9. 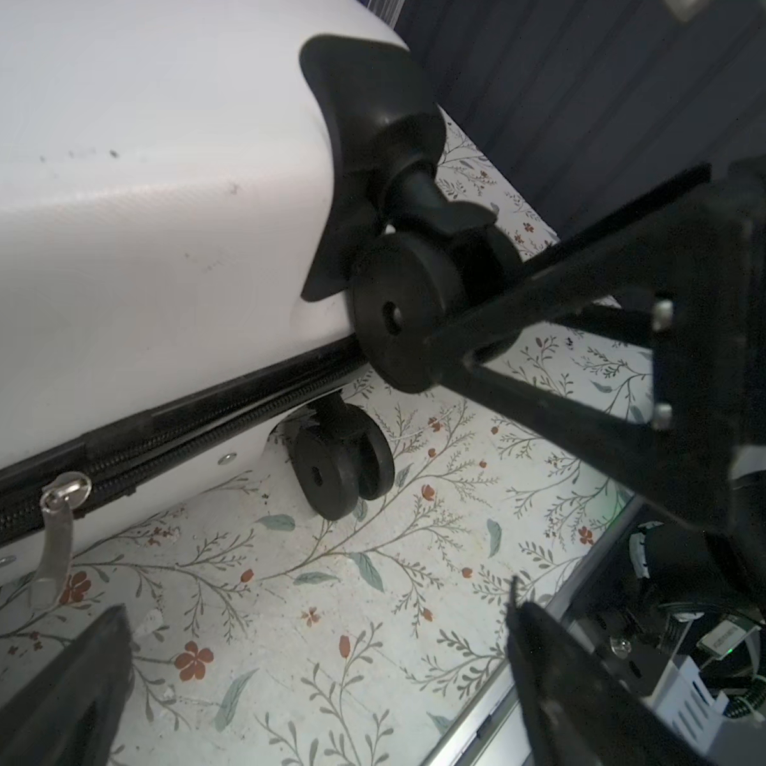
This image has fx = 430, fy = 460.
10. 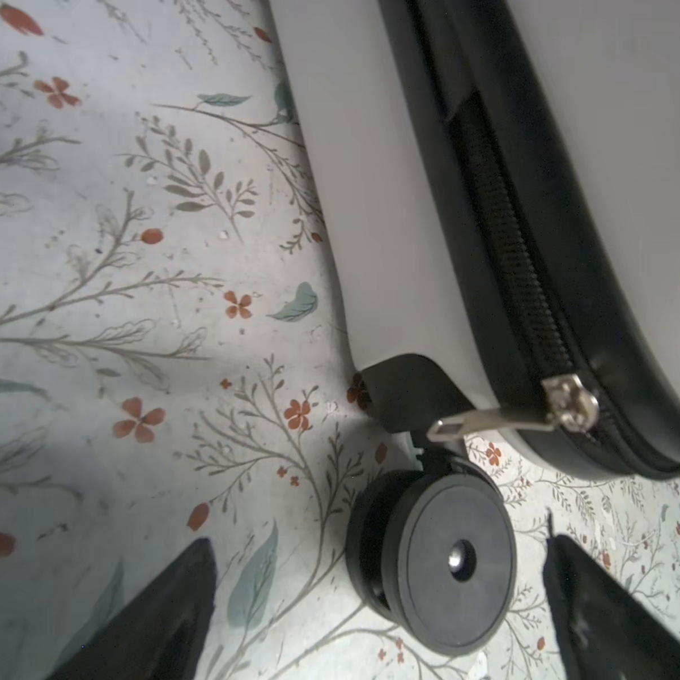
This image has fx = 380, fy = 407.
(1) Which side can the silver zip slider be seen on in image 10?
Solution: right
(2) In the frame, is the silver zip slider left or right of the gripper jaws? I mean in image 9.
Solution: left
